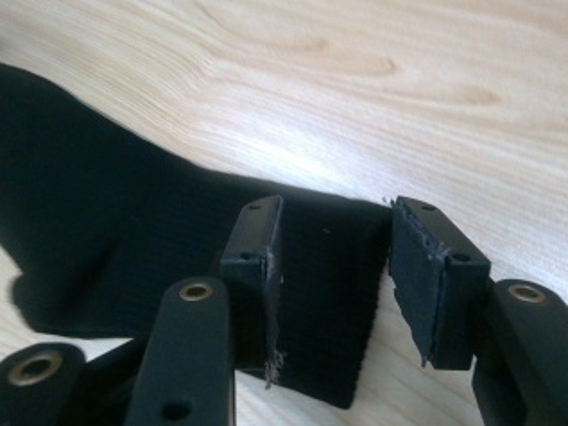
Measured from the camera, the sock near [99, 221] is 0.183 metres away.
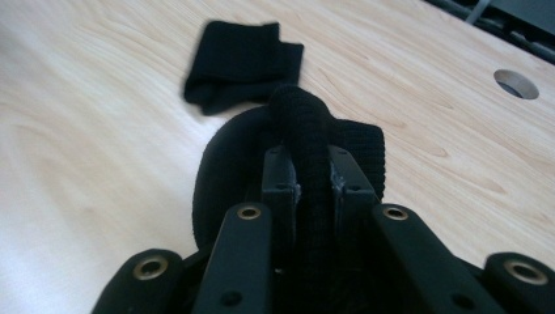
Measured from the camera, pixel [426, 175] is 0.226 metres away.
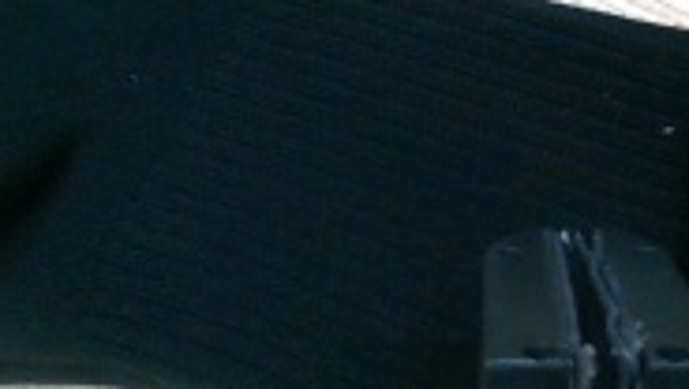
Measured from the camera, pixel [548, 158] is 0.103 metres away.
